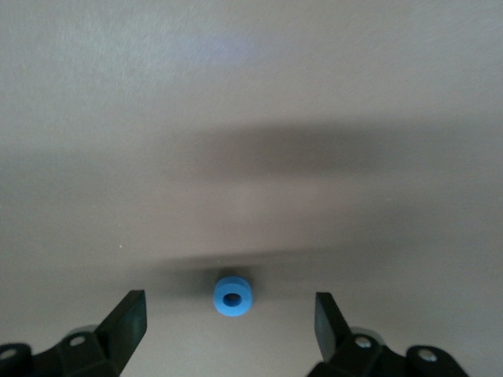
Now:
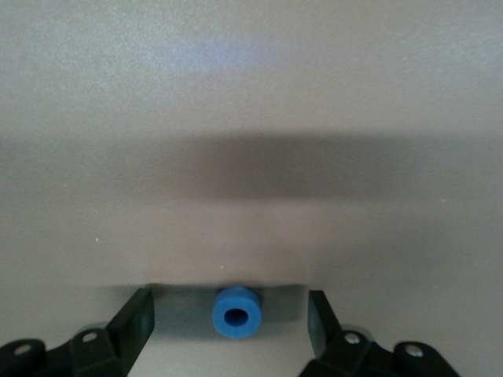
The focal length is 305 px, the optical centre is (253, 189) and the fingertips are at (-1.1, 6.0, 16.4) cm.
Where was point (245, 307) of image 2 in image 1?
[240, 292]
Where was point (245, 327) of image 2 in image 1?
[240, 307]
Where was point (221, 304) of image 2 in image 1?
[220, 290]
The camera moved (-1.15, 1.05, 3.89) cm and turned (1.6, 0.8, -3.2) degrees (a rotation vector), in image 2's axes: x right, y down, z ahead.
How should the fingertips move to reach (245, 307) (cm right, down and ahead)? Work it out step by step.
Same point in image 1: (240, 292)
Lens distortion: small, but the point shifts too little to triangulate reliably
Depth by eye ~ 14.9 cm
Right of the camera = (x - centre x) * depth / focal length = (245 - 253) * 14.9 / 305 = -0.4 cm
Down from the camera = (y - centre y) * depth / focal length = (307 - 189) * 14.9 / 305 = 5.8 cm
From the fingertips = (right, down, depth) - fingertips = (-0.4, 5.8, 14.9) - (-1.1, 6.0, 16.4) = (0.7, -0.2, -1.5) cm
Between the fingers? yes
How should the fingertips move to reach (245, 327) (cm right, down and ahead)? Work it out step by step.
Same point in image 1: (240, 307)
Lens distortion: small
With the camera's turn undone = (240, 307) rotated by (-1.6, -0.8, 3.2) degrees = (229, 316)
Parallax in x = 229 - 245 = -16 px
Pixels from centre = 229 - 253 = -24 px
Depth = (focal length * move right - pixels from centre * move ahead) / parallax = (305 * (-1.15) - (-24) * 3.89) / (-16) = (-350.75 - (-93.36)) / (-16) = -257.39 / (-16) = 16.1 cm
Right of the camera = (x - centre x) * depth / focal length = (245 - 253) * 16.1 / 305 = -0.4 cm
Down from the camera = (y - centre y) * depth / focal length = (327 - 189) * 16.1 / 305 = 7.3 cm
From the fingertips = (right, down, depth) - fingertips = (-0.4, 7.3, 16.1) - (-1.1, 6.0, 16.4) = (0.7, 1.3, -0.3) cm
Between the fingers? maybe
